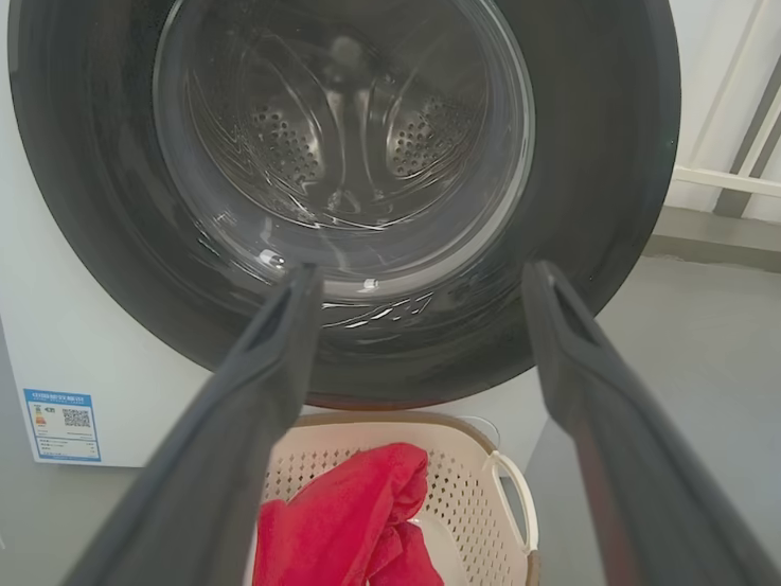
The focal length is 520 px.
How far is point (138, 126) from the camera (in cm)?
42.3
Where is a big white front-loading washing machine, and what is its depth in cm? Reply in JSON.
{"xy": [320, 31], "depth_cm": 43.8}
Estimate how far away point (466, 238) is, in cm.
50.0
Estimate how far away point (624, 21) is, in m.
0.351
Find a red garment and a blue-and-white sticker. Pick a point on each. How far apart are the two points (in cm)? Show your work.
Red garment: at (339, 536), depth ≈ 48.3 cm
Blue-and-white sticker: at (56, 409), depth ≈ 55.2 cm
Offset across the image ≈ 33.4 cm
Depth offset = 55.2 − 48.3 = 6.9 cm
Total distance = √(offset across the image² + depth offset²) = √(33.4² + 6.9²) = 34.1 cm
